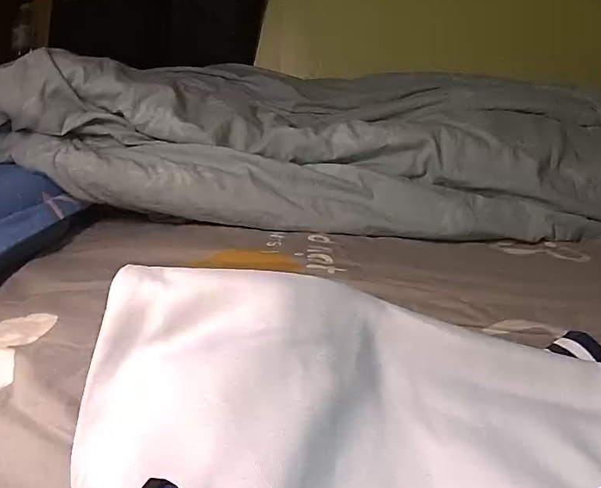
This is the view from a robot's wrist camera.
> If I'm looking through this camera, how far away is the point at (x=509, y=223) in cm? Round it.
64 centimetres
> If I'm looking through this camera, how far away is the point at (x=229, y=144) in cm? Round it.
65 centimetres
> If I'm looking through this camera, how far away is the crumpled grey duvet at (x=385, y=159) in cm? Round it.
66 centimetres
> If I'm looking through this camera, how far away is the point at (x=151, y=360) in cm? Round it.
15 centimetres
> If I'm looking through this camera, how far away is the point at (x=416, y=483) in cm? Round it.
12 centimetres
> If I'm looking through this camera, how far away is the point at (x=483, y=179) in cm? Round it.
66 centimetres
> depth of the point at (x=397, y=298)
Give it in cm. Round it.
43 centimetres
> need distance the crumpled grey duvet at (x=385, y=159) to the point at (x=229, y=144)
Give it in cm. Round it.
22 centimetres
